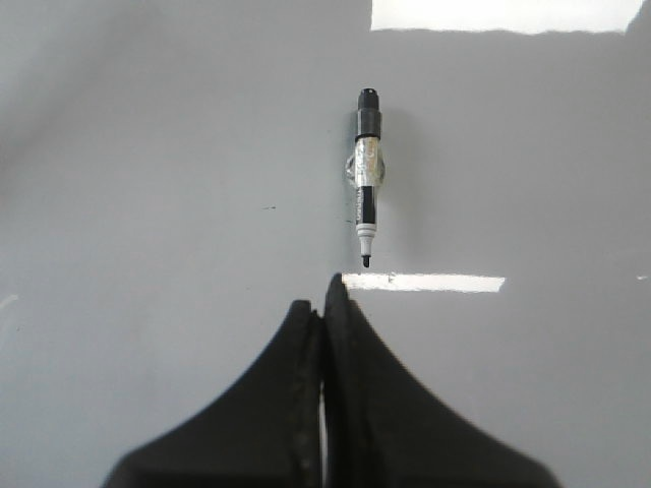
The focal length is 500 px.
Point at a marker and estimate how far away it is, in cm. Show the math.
Position in the image: (364, 167)
Edge pixels: (365, 88), (365, 266)
Apparent span = 266 - 88 = 178 px
Physical span: about 13.3 cm
Distance = focal length * physical span / apparent span = 500 * 13.3 / 178 = 37.4 cm
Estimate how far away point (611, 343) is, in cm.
36.5
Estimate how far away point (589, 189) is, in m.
0.387
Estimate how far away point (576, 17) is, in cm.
41.6
